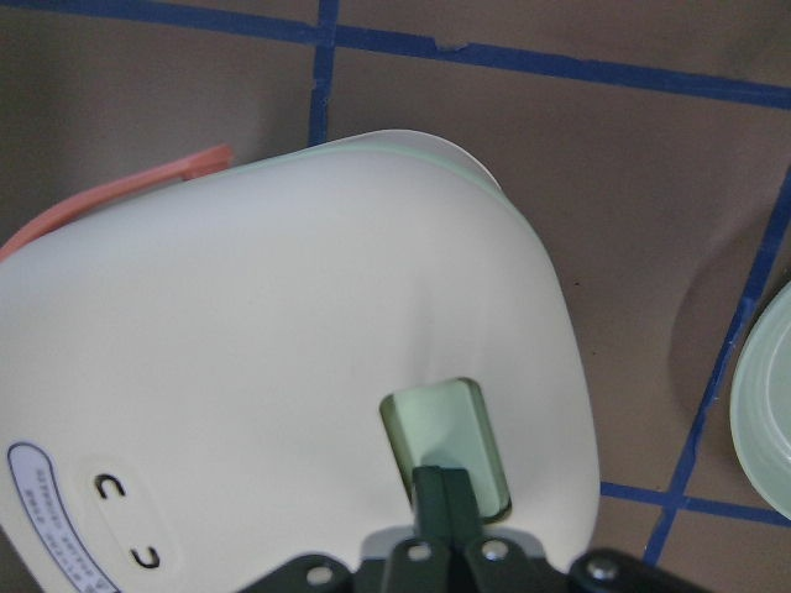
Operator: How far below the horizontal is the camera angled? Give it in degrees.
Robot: 69
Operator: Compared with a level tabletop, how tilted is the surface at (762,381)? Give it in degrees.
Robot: 20
